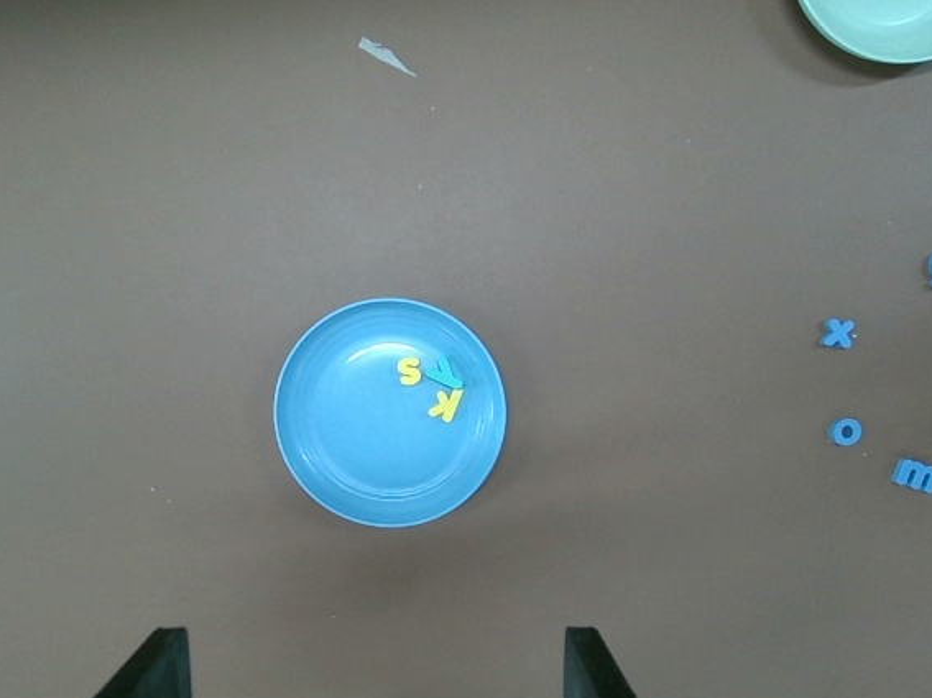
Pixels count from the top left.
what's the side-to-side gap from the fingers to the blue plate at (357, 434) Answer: From here, 0.045 m left.
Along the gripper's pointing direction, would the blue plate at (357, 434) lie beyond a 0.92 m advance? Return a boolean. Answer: false
